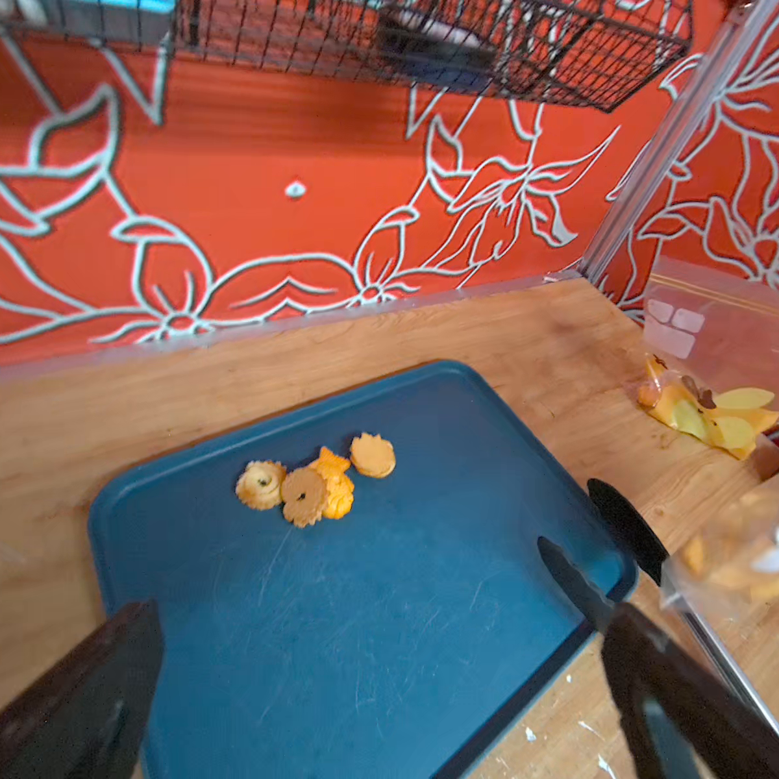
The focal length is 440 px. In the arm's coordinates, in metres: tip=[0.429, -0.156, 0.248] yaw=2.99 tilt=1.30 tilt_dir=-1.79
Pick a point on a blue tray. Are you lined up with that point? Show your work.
Blue tray: at (365, 642)
Going straight down, the gripper lands at: (295, 777)
Gap right in the picture ≈ 0.036 m
Gap up in the picture ≈ 0.066 m
Picture right, in the arm's axes = (cos(yaw), sin(yaw)) = (cos(2.99), sin(2.99)) = (-0.989, 0.151)
Picture up, in the arm's axes = (-sin(yaw), cos(yaw)) = (-0.151, -0.989)
Move = gap right × picture right + gap up × picture up = 0.036 × (-0.989, 0.151) + 0.066 × (-0.151, -0.989) = (-0.046, -0.060) m
New position = tip + move = (0.429, -0.156) + (-0.046, -0.060) = (0.383, -0.216) m
Distance to move = √((-0.046)² + (-0.060)²) = 0.076 m
Lined up (within 0.02 m)? 0.076 ≥ 0.02, so no
